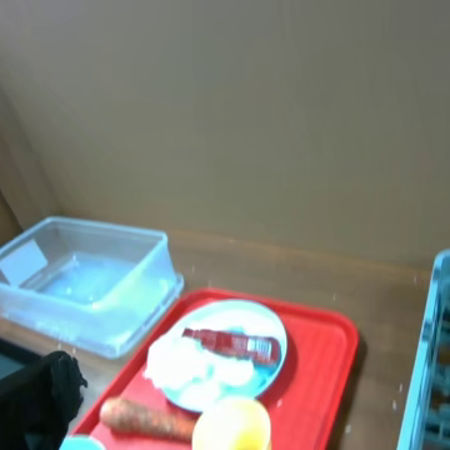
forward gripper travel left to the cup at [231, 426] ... 0.23 m
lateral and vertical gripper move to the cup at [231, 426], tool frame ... left: 0.04 m, then down: 0.30 m
